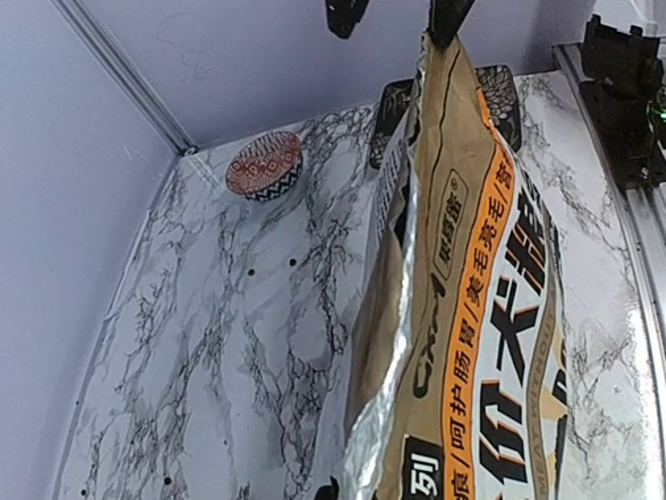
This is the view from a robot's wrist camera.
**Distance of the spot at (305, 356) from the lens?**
Roughly 460 millimeters

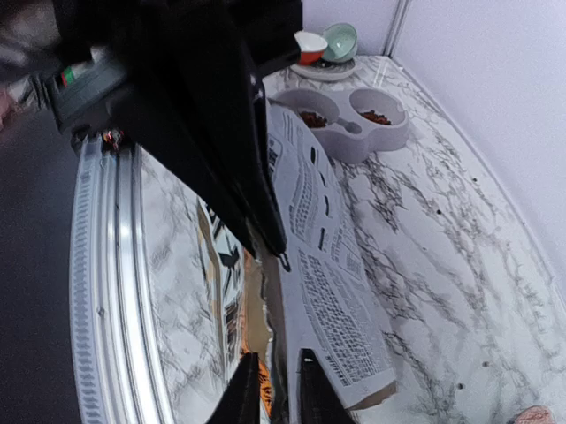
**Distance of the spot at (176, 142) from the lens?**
Roughly 92 millimeters

